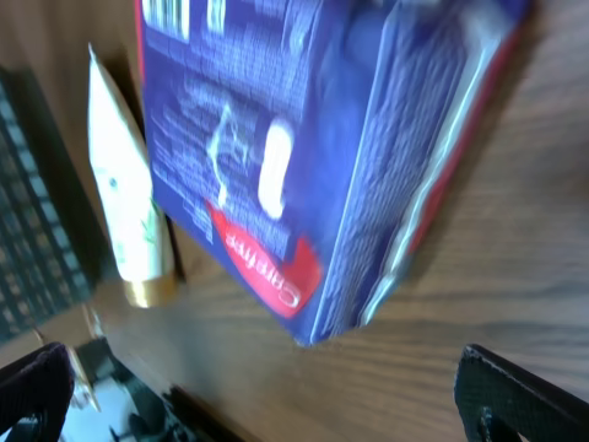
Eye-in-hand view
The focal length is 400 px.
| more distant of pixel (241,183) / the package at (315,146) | pixel (241,183) |
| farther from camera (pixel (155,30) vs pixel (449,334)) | pixel (449,334) |
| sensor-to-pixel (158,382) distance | 58.1 cm |
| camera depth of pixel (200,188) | 15.8 cm |
